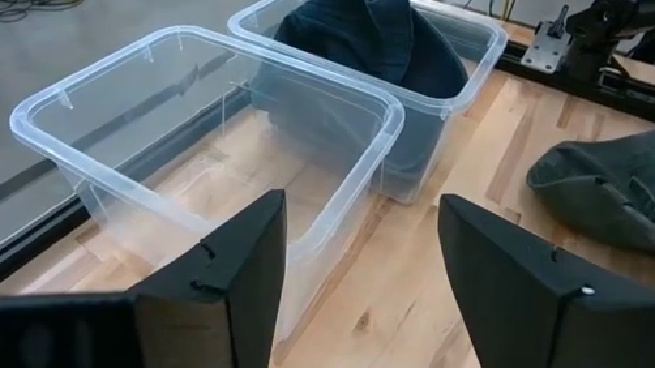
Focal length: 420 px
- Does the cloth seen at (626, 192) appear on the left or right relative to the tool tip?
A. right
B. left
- A
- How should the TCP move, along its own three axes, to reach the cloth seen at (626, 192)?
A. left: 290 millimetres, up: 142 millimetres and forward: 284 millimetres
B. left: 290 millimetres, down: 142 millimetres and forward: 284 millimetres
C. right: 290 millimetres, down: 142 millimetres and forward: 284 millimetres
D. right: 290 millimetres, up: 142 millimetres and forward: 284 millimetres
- C
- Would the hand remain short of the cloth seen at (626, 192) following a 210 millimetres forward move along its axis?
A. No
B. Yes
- B
